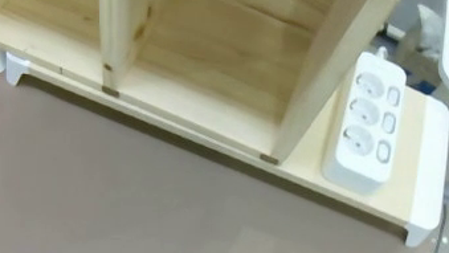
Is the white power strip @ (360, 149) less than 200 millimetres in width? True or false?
True

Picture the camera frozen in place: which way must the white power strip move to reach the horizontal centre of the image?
Left

